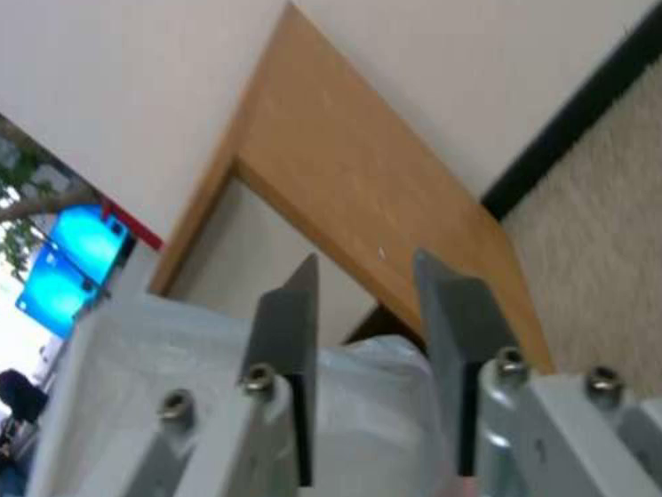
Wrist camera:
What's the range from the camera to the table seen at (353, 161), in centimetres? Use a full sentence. The table seen at (353, 161) appears at a camera distance of 45.5cm.
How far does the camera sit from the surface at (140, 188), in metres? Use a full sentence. Relative to the camera, the surface at (140, 188) sits at a depth of 0.762m.
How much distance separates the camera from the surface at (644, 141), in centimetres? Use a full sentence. The distance from the camera to the surface at (644, 141) is 57.4cm.
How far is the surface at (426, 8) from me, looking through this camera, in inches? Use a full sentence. The depth of the surface at (426, 8) is 23.7in.
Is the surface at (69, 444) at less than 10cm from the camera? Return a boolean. false
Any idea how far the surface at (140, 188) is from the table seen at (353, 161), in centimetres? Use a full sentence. The Euclidean distance from the surface at (140, 188) to the table seen at (353, 161) measures 47.0cm.
